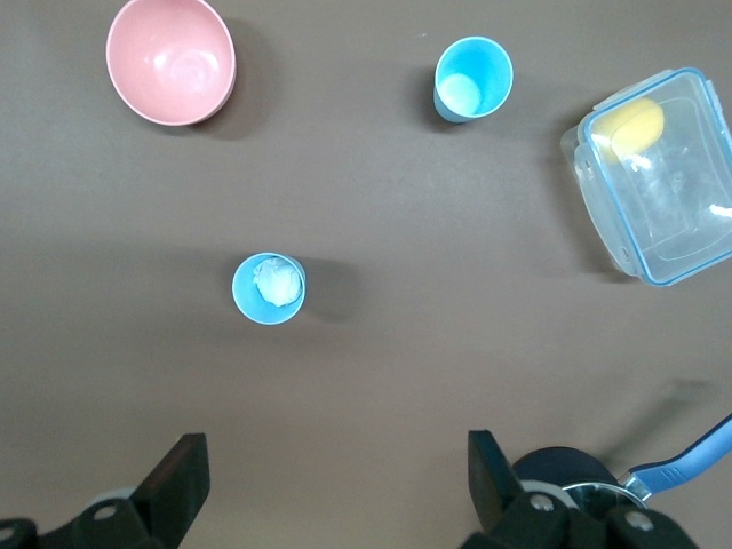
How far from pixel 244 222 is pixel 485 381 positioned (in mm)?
358

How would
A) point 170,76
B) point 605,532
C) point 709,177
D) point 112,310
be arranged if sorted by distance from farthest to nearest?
point 112,310 > point 170,76 > point 709,177 > point 605,532

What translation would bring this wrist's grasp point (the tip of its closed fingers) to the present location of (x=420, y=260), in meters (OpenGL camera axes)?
(0.073, 0.079, -0.373)

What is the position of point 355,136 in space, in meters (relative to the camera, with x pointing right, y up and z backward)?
(-0.016, 0.163, -0.516)

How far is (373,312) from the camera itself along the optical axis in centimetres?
54.7

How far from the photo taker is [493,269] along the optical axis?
1.765ft

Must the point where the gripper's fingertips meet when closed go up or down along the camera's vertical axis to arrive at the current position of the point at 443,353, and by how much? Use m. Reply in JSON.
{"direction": "down", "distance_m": 0.037}

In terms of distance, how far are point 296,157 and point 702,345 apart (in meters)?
0.554

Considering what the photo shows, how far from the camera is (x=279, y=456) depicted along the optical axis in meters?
0.577

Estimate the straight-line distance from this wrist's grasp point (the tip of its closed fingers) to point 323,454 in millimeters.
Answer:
450

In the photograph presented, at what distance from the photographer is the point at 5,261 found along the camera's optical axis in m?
0.540

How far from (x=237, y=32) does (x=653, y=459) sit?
0.741 m

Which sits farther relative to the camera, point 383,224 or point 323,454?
point 323,454

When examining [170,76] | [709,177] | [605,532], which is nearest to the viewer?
[605,532]

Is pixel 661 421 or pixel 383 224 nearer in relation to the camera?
pixel 383 224

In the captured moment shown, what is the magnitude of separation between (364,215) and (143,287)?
28.7 centimetres

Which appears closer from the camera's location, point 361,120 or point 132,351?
point 361,120

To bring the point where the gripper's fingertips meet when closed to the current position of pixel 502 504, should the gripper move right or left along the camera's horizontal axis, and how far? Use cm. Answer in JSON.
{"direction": "right", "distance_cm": 4.5}

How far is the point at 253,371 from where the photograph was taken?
559 mm

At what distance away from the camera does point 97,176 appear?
1.720 ft

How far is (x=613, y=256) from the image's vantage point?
1.619ft

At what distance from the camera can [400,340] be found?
55.2 cm

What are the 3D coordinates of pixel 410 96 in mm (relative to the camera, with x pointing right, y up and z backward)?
(48, 207, -509)

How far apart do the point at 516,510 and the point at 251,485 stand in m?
0.563

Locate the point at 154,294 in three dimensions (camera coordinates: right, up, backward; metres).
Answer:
(-0.264, -0.023, -0.545)

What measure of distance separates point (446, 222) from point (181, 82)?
0.343 metres

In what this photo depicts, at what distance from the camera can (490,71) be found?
1.517ft
